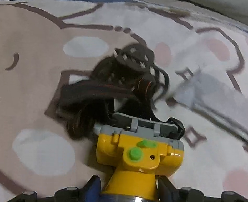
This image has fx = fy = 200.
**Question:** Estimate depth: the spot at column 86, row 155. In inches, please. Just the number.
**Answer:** 7

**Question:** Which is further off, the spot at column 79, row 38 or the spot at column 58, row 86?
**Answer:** spot at column 79, row 38

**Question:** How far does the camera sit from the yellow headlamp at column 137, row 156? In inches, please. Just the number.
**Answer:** 5

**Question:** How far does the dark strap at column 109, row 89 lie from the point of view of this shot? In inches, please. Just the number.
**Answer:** 7

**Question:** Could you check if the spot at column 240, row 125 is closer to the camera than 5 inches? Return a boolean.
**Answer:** False

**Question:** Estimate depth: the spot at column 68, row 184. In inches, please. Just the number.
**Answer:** 6

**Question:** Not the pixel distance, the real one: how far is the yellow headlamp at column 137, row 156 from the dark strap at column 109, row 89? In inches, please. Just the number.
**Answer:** 3

